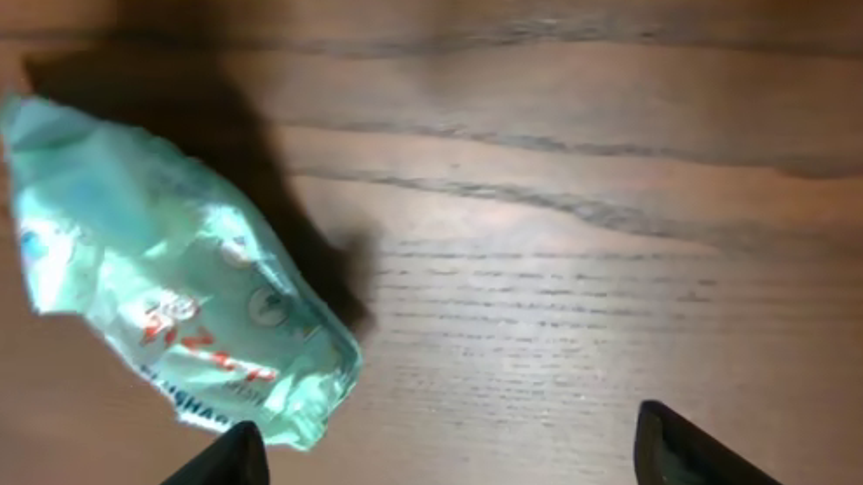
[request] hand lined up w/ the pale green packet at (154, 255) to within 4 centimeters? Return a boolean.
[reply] false
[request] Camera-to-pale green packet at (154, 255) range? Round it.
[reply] 13 centimeters
